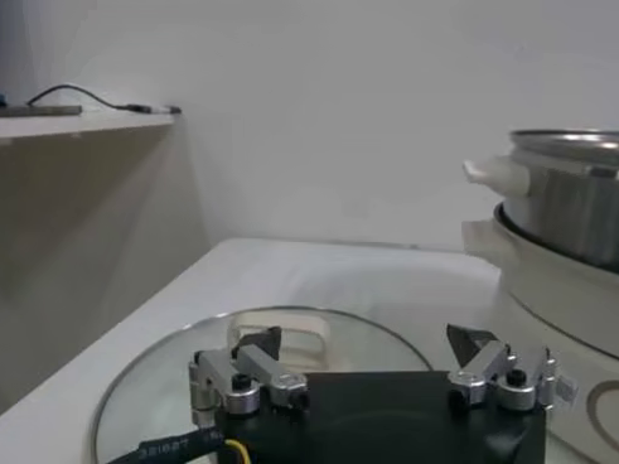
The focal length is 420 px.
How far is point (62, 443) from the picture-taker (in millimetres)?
316

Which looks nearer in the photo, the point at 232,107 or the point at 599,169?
the point at 599,169

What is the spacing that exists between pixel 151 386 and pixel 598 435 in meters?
0.349

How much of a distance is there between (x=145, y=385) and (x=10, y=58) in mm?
695

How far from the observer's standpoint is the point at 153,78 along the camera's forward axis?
71.9 centimetres

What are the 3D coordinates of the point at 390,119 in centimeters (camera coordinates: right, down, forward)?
(12.9, -17.9, 65.0)

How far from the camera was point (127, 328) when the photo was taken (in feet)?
1.529

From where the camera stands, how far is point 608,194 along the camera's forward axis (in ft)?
0.762

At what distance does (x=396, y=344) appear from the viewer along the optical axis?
0.419 meters

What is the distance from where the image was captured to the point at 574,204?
10.03 inches

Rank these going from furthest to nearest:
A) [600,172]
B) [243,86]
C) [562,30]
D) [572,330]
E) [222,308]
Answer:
[243,86] → [562,30] → [222,308] → [572,330] → [600,172]

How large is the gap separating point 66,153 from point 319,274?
1.750 ft

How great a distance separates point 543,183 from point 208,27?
588 mm

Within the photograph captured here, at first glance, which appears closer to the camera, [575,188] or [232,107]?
[575,188]

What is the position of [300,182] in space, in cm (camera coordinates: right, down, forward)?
(-1.3, -8.5, 71.3)

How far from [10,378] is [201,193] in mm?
667

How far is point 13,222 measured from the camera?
0.855 metres

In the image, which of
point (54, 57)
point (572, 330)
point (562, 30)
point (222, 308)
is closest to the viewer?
point (572, 330)

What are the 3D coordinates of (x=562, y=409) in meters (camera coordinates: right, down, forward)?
(0.181, 0.126, 0.278)

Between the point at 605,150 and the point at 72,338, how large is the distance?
1000 mm

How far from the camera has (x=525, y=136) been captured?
0.313 m

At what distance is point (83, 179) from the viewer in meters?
0.798

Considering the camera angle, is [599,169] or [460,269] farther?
[460,269]
